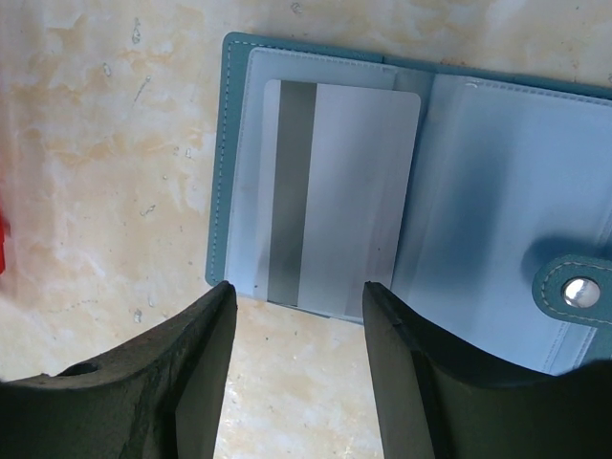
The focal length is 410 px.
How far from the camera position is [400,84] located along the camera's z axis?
13.7 centimetres

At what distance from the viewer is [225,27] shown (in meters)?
0.167

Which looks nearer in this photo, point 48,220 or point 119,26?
point 119,26

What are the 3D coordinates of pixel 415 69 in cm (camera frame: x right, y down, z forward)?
(3.6, -5.3, 13.6)

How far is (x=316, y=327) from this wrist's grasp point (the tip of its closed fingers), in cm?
4.3

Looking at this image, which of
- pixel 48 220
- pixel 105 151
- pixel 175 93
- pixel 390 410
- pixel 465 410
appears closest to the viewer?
pixel 465 410

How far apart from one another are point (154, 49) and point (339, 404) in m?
0.181

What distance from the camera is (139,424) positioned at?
0.062 metres

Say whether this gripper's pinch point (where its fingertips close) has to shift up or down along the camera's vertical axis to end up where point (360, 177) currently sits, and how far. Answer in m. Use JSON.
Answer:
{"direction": "up", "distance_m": 0.040}

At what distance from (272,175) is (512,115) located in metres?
0.082

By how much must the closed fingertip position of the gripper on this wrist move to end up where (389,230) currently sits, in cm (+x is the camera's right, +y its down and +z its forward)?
(3.2, -2.1, 0.1)

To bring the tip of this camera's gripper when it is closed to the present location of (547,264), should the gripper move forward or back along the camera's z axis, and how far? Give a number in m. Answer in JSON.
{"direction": "back", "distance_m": 0.029}

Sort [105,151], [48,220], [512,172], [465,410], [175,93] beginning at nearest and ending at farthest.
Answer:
[465,410], [512,172], [175,93], [105,151], [48,220]

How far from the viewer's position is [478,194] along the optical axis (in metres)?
0.134

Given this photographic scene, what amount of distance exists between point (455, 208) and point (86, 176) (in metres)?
0.187

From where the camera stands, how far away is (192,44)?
175 mm

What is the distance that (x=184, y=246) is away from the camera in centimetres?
20.5

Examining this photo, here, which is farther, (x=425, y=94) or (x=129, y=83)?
(x=129, y=83)

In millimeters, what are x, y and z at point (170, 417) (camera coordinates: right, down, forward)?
(-25, 35, 77)

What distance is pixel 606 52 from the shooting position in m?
0.120

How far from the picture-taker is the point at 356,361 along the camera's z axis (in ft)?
0.596

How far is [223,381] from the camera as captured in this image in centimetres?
12.8

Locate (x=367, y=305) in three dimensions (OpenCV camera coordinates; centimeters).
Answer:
(2.1, 2.6, 14.1)

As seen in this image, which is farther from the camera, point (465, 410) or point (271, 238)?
point (271, 238)

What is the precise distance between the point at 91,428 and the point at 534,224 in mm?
128

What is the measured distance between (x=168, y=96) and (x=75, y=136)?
0.220ft
